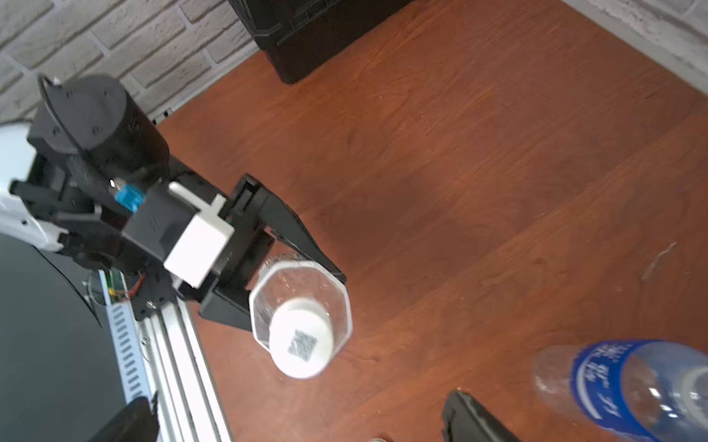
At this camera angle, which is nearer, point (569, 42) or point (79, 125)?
point (79, 125)

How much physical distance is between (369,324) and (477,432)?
0.318m

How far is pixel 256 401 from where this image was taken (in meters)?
0.418

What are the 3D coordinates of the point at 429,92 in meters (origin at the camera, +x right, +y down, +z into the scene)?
(0.090, -0.151, 0.437)

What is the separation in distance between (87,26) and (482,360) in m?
0.673

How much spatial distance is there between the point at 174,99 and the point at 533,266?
0.642m

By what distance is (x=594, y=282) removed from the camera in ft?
1.114

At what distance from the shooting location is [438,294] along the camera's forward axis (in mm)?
378

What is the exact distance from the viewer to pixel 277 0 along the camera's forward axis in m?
0.415

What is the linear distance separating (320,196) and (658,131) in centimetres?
34.7

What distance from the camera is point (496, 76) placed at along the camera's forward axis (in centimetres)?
41.7

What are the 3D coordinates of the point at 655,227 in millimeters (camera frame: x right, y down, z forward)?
(263, 6, 337)

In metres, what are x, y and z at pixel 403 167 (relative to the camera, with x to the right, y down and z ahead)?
(0.057, -0.062, 0.424)

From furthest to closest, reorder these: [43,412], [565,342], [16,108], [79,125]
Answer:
[16,108] > [43,412] > [565,342] > [79,125]

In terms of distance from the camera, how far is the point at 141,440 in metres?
0.079

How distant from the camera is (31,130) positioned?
0.567 ft

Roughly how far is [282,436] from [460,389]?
0.225m

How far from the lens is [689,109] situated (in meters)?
0.356

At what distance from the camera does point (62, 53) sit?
1.435 ft

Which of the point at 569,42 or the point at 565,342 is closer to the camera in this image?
the point at 565,342

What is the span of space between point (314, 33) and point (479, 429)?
0.507 m

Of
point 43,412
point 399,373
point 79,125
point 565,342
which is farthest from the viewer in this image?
point 43,412
